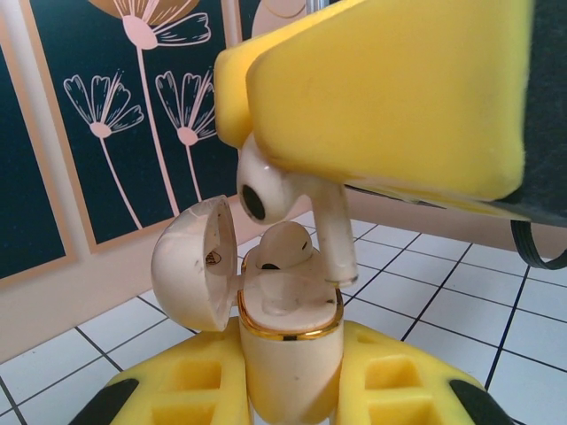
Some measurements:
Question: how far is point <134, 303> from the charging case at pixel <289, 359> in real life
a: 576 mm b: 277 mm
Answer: a

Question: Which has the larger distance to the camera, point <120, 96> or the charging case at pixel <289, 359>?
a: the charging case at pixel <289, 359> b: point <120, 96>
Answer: b

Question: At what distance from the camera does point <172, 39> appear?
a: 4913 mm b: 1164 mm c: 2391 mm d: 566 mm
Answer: d

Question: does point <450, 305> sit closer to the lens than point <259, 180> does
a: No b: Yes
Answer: a

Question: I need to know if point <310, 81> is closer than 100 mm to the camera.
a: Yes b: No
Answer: a

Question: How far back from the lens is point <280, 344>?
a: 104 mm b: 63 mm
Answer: b

